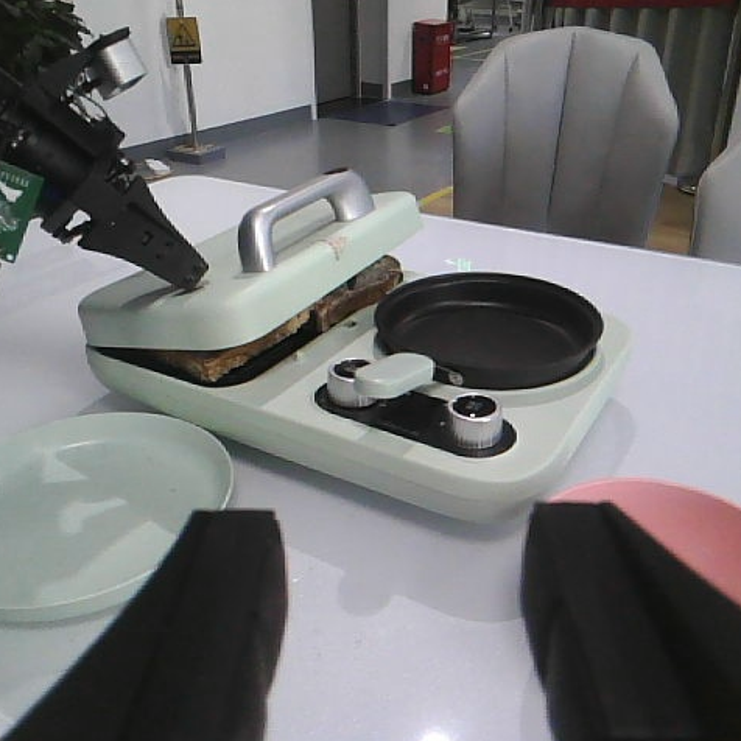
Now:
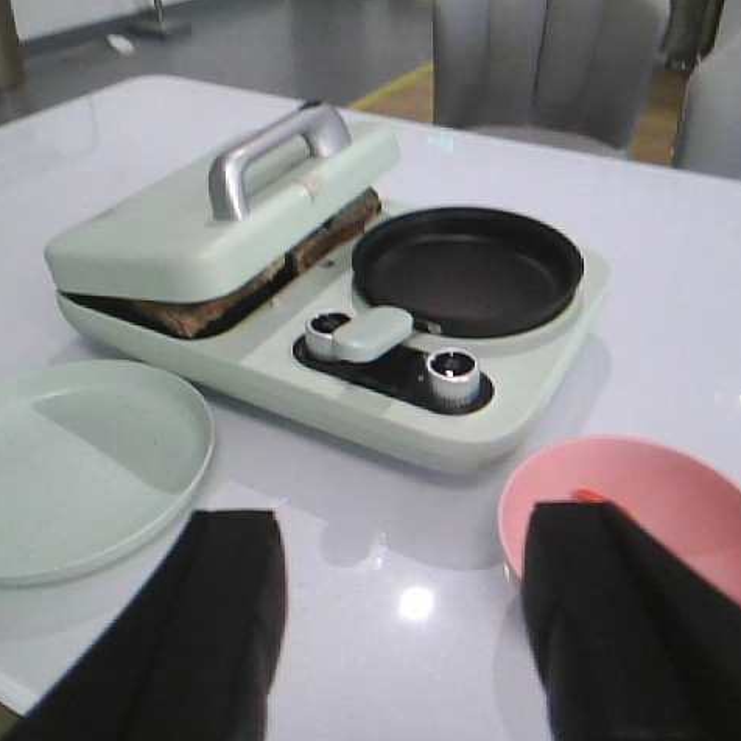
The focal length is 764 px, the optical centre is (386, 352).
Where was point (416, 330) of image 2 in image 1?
[438, 380]
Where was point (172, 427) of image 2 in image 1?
[190, 476]
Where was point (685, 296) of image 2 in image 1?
[708, 367]
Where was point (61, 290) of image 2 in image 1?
[91, 344]
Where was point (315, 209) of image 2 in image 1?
[339, 266]
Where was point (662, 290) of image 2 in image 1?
[684, 361]
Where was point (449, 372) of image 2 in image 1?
[471, 414]
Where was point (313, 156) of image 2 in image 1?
[338, 220]
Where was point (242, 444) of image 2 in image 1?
[260, 494]
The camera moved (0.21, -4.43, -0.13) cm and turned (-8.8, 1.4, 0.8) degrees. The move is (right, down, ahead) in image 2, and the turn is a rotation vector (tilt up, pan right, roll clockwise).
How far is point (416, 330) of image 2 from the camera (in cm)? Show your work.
Same point in image 1: (438, 380)
Lens distortion: small
Without the rotation = (438, 380) rotated by (8.8, -1.4, -0.8) degrees = (419, 262)
Disparity in y = 262 - 330 = -68 px
Pixels from centre = 262 - 352 = -90 px
Depth = (focal length × move down - pixels from centre × move ahead) / disparity = (764 × (-4.43) - (-90) × (-0.13)) / (-68) = (-3384.52 - 11.7) / (-68) = -3396.22 / (-68) = 49.9 cm
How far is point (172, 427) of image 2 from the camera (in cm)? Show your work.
Same point in image 1: (190, 476)
Lens distortion: small
Without the rotation = (190, 476) rotated by (8.8, -1.4, -0.8) degrees = (174, 361)
Disparity in y = 361 - 427 = -66 px
Pixels from centre = 361 - 352 = 9 px
Depth = (focal length × move down - pixels from centre × move ahead) / disparity = (764 × (-4.43) - 9 × (-0.13)) / (-66) = (-3384.52 - (-1.17)) / (-66) = -3383.35 / (-66) = 51.3 cm
